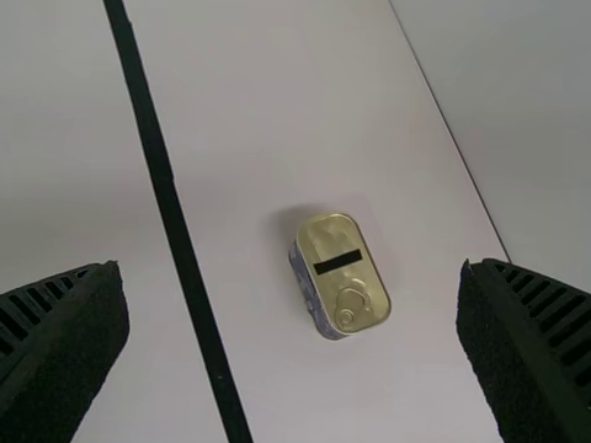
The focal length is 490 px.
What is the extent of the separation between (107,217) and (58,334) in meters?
0.348

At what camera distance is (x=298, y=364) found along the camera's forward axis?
1.322 feet

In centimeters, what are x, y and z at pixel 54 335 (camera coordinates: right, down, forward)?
(-4.3, 2.1, 8.8)

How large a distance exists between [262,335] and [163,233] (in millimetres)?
122

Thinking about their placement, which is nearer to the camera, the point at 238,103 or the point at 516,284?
the point at 516,284

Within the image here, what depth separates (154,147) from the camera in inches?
17.75

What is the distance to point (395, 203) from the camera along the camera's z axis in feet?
1.593

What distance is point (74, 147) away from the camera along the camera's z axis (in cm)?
43.4

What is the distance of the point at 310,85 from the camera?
51.8 cm

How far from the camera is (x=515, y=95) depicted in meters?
0.451

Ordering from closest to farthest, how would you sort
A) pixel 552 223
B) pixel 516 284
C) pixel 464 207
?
pixel 516 284, pixel 552 223, pixel 464 207

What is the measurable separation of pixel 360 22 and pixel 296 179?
0.229m

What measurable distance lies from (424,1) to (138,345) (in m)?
0.463

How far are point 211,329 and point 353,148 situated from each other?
0.760 feet

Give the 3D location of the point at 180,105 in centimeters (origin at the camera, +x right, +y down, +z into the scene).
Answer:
(-10.9, -11.0, 47.3)

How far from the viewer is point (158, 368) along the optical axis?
379 millimetres

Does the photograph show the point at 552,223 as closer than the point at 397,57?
Yes

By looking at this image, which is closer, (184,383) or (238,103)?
(184,383)

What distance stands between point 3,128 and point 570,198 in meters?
0.497

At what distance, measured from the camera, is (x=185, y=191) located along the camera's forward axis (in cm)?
44.1

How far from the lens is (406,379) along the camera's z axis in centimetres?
41.8

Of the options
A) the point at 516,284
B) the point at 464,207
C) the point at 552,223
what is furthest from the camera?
the point at 464,207

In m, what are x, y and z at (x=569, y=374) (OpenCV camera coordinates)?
(0.042, 0.024, 0.071)
